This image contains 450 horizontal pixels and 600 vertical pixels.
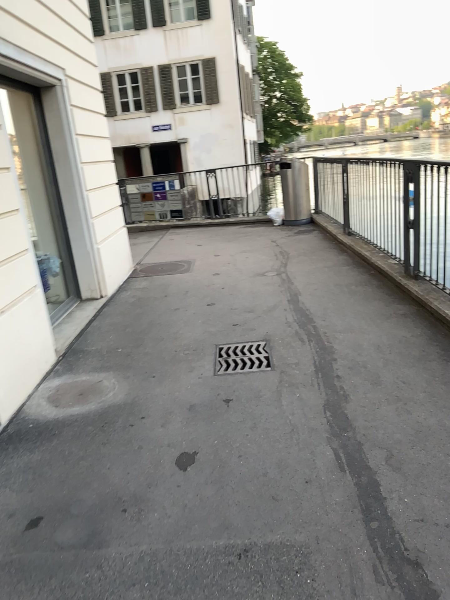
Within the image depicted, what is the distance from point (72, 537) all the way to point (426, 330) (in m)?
2.66

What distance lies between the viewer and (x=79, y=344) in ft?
13.1

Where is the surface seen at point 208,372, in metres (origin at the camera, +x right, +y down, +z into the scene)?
(-0.11, 0.49, 3.31)

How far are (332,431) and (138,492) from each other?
0.97 meters

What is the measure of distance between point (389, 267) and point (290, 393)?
2.58 m

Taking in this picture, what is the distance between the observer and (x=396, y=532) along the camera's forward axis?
178 cm

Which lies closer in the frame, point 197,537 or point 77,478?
point 197,537

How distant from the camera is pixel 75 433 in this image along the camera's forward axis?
268cm

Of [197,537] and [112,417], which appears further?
[112,417]

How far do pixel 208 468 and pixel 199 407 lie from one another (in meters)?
0.60

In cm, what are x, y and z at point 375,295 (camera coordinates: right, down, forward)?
(133, -3, 447)

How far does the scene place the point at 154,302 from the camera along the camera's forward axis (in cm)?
498

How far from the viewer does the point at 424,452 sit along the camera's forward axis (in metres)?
2.21

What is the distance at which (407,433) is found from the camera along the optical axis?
2365 mm

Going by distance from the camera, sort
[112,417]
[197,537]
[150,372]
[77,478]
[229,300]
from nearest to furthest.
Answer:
1. [197,537]
2. [77,478]
3. [112,417]
4. [150,372]
5. [229,300]

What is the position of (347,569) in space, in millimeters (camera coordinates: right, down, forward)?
(400, 897, 1654)

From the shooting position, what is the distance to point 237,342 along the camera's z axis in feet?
12.4

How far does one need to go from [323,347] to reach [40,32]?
355 cm

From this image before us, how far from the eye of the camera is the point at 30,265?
135 inches

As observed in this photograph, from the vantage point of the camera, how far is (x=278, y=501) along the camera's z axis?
2.01 metres

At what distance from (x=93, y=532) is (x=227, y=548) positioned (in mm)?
541

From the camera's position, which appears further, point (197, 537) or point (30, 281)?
point (30, 281)

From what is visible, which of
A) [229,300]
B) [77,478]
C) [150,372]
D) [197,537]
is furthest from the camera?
[229,300]
